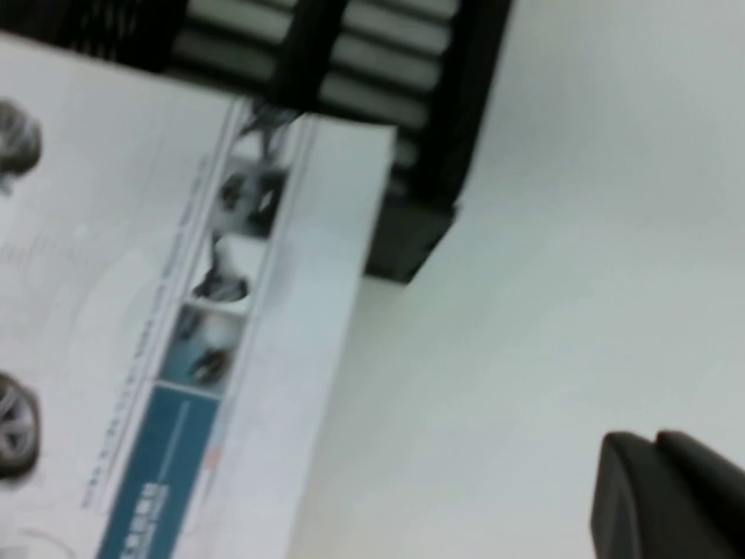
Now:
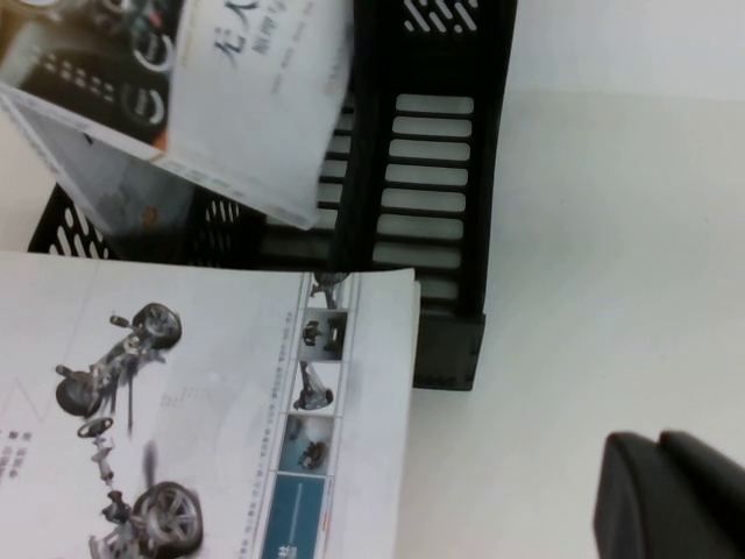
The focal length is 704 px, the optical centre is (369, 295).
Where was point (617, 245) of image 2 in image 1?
[613, 134]
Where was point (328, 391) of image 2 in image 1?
[244, 281]
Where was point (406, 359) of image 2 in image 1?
[359, 256]
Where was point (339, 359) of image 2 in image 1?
[266, 237]
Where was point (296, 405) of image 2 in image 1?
[196, 292]
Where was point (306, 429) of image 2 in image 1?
[206, 327]
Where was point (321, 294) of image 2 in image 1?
[256, 137]
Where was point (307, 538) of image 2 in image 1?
[185, 476]
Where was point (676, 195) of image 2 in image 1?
[691, 87]
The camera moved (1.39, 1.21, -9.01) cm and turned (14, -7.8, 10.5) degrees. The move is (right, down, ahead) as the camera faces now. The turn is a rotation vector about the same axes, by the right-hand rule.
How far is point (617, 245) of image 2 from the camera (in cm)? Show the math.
In image 1: (613, 134)
Lens distortion: small
With the camera's turn undone = (613, 134) rotated by (-14, 7.8, -10.5) degrees = (697, 253)
Disparity in x = 697 - 617 = 80 px
Pixels from centre = 697 - 369 = 328 px
Depth = (focal length · move right - pixels from centre · move ahead) / disparity = (704 · 1.39 - 328 · (-9.01)) / 80 = (978.56 - (-2955.28)) / 80 = 3933.84 / 80 = 49.2 cm
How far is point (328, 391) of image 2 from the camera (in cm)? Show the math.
In image 1: (244, 281)
Lens distortion: small
With the camera's turn undone = (244, 281) rotated by (-14, 7.8, -10.5) degrees = (354, 469)
Disparity in y = 469 - 391 = 78 px
Pixels from centre = 469 - 295 = 174 px
Depth = (focal length · move down - pixels from centre · move ahead) / disparity = (704 · 1.21 - 174 · (-9.01)) / 78 = (851.84 - (-1567.74)) / 78 = 2419.58 / 78 = 31.0 cm
